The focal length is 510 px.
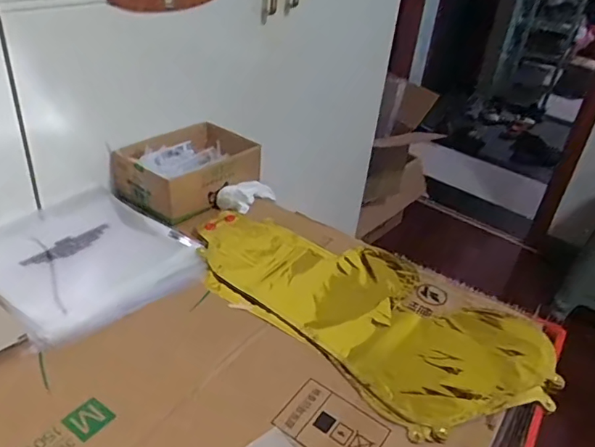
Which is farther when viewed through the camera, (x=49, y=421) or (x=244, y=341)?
(x=244, y=341)

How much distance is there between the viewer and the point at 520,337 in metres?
0.611

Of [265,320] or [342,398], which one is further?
[265,320]

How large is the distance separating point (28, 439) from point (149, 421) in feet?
0.323

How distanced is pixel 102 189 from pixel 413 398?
0.529 m

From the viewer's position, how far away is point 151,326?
54.7 centimetres

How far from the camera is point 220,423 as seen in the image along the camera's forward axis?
0.458m

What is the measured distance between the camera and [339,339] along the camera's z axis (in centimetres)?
54.9

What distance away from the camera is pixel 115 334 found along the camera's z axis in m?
0.530

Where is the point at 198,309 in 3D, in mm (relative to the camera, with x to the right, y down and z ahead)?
(-113, 98, 579)

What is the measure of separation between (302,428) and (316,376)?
6.0 cm

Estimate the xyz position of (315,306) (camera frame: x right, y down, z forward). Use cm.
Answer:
(2.1, 9.7, 59.3)

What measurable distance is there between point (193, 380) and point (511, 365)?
34.6cm

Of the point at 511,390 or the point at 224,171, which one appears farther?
the point at 224,171

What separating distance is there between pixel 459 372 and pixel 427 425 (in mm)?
82

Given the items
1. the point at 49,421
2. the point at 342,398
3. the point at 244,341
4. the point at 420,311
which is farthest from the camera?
the point at 420,311

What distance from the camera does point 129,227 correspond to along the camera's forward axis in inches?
27.02

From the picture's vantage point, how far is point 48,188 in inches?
28.66

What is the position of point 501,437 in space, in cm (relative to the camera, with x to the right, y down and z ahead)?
(20.0, 21.0, 50.0)

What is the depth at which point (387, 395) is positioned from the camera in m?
0.504

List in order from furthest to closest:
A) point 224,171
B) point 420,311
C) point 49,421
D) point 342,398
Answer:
point 224,171
point 420,311
point 342,398
point 49,421

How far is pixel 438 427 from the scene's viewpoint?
0.481 metres

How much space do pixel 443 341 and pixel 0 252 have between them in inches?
21.92
